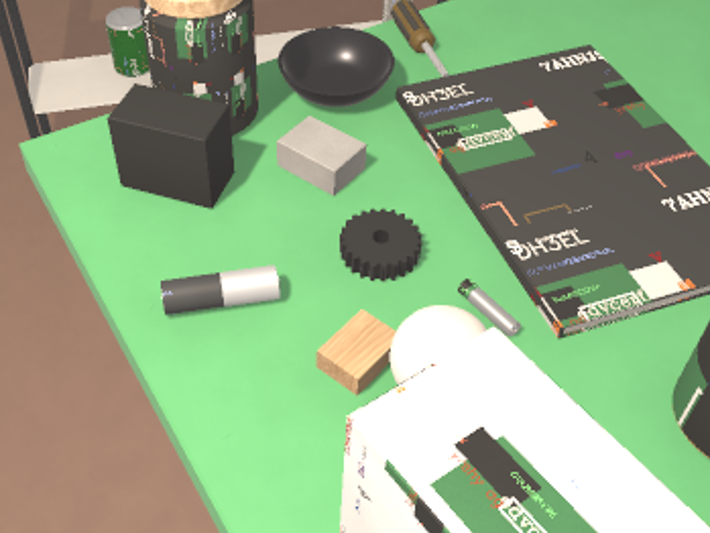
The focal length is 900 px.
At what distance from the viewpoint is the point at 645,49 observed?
743mm

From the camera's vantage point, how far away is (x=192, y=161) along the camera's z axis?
0.57 metres

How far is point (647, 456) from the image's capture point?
1.605ft

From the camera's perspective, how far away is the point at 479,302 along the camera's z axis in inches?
21.46

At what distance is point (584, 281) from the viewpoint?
0.56m

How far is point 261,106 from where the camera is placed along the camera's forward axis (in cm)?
67.7

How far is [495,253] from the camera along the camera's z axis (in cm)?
58.4

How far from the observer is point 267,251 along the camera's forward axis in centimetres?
57.7
